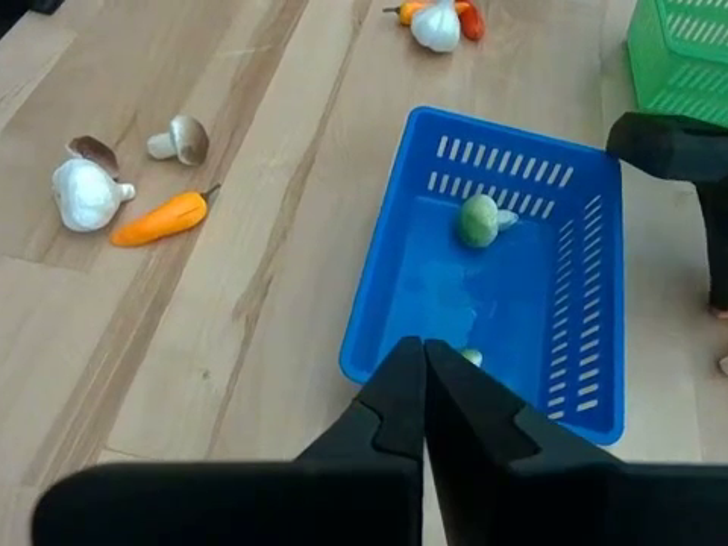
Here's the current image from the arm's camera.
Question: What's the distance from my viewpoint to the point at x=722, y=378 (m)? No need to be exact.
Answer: 0.26

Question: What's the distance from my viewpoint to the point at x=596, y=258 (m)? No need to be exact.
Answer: 0.24

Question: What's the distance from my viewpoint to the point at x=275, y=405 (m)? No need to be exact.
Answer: 0.24

